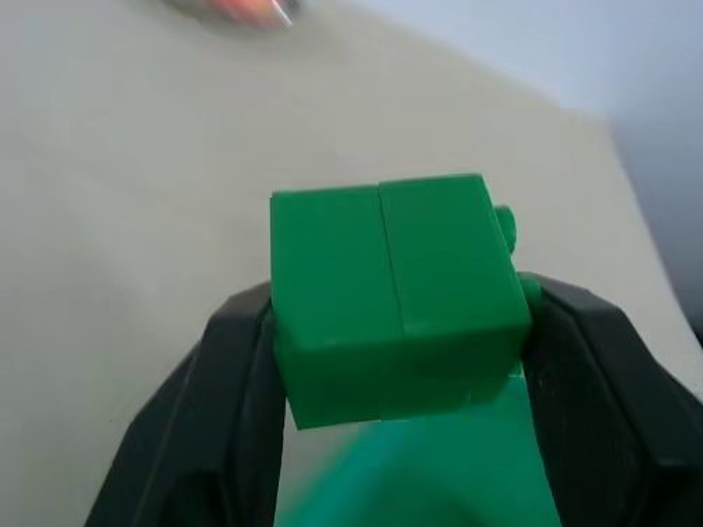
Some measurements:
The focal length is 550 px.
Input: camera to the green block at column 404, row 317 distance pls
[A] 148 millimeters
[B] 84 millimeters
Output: B
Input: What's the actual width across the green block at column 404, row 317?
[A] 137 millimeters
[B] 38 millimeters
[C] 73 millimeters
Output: B
